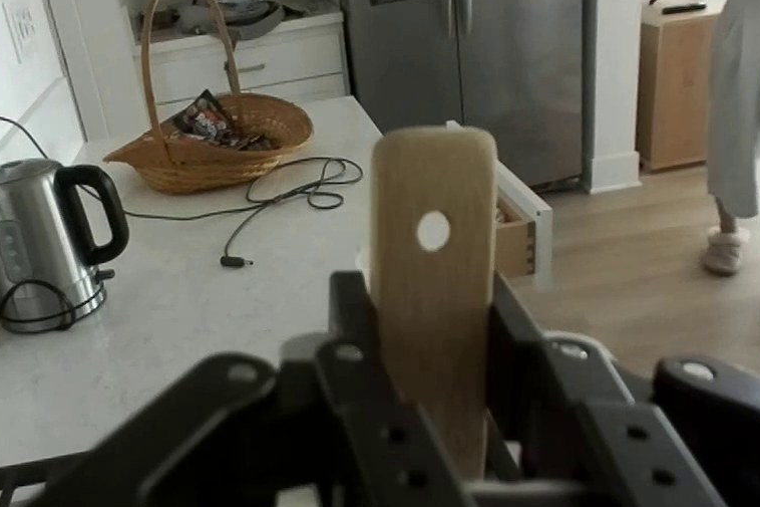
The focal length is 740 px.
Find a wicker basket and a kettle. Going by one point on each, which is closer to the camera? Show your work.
Wicker basket: at (182, 165), depth ~ 121.3 cm
Kettle: at (45, 258), depth ~ 87.5 cm
Depths: 87.5 < 121.3
Closer to the camera: kettle
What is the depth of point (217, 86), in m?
2.872
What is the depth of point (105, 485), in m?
0.094
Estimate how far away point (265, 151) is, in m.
1.195
